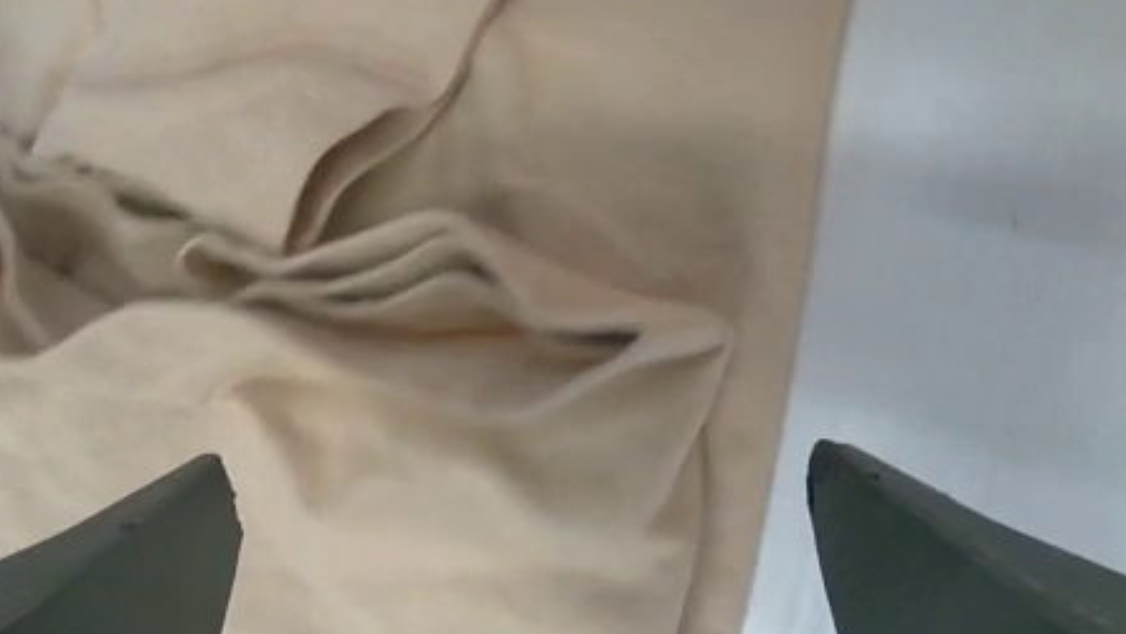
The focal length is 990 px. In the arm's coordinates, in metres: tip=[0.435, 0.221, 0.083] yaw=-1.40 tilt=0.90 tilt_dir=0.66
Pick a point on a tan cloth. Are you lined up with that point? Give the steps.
Tan cloth: pixel (455, 305)
Going straight down, the gripper lands at: (666, 407)
Error right in the image: about -0.046 m
Error up in the image: about 0.019 m
Image right, in the arm's axes = (cos(yaw), sin(yaw)) = (cos(-1.40), sin(-1.40)) = (0.170, -0.985)
Image up, in the arm's axes = (-sin(yaw), cos(yaw)) = (0.985, 0.170)
Move = error right * image right + error up * image up = -0.046 * (0.170, -0.985) + 0.019 * (0.985, 0.170) = (0.011, 0.049) m
New position = tip + move = (0.435, 0.221) + (0.011, 0.049) = (0.446, 0.270) m
Length of the move = sqrt(0.011^2 + 0.049^2) = 0.050 m
Lined up (within 0.02 m)? 0.050 >= 0.02, so no
